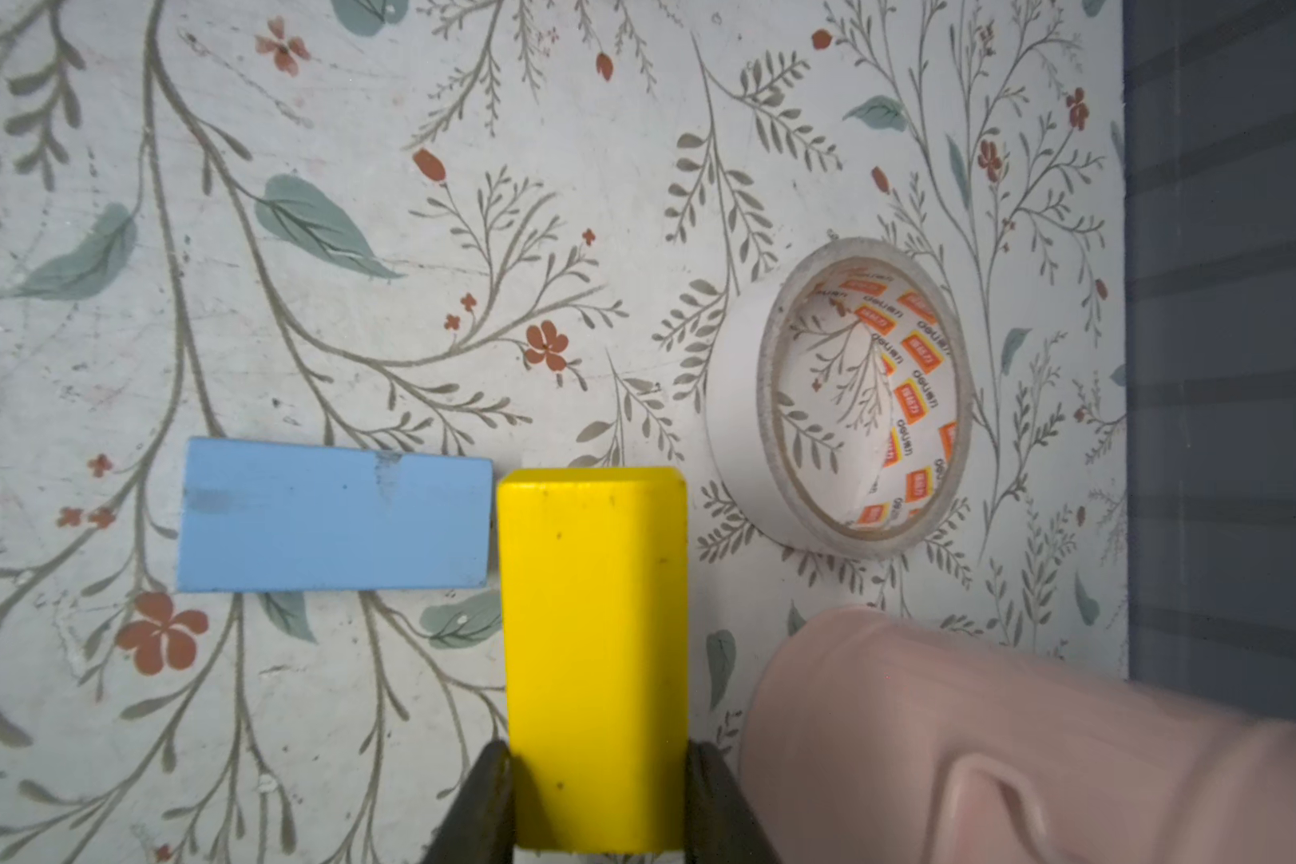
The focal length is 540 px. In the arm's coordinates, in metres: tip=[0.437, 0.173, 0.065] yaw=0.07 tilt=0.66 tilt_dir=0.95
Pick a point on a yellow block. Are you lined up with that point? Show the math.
Yellow block: pixel (592, 608)
Spot straight below the gripper: (608, 771)
Error right in the image ≈ -0.007 m
Error up in the image ≈ 0.030 m
Image right, in the arm's axes = (cos(yaw), sin(yaw)) = (cos(0.07), sin(0.07)) = (0.998, 0.070)
Image up, in the arm's axes = (-sin(yaw), cos(yaw)) = (-0.070, 0.998)
Move = error right · image right + error up · image up = -0.007 · (0.998, 0.070) + 0.030 · (-0.070, 0.998) = (-0.009, 0.029) m
Goal = tip + move = (0.437, 0.173) + (-0.009, 0.029) = (0.428, 0.202) m
Distance to move = √((-0.009)² + 0.029²) = 0.030 m
Lined up (within 0.02 m)? 0.030 ≥ 0.02, so no
